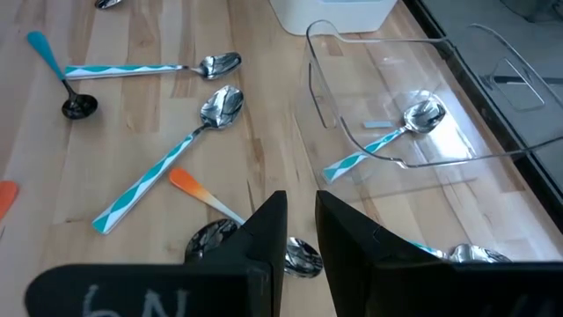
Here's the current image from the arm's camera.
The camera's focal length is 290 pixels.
The distance from the fingertips to the spoon @ column 222, row 108 is twenty-three centimetres.
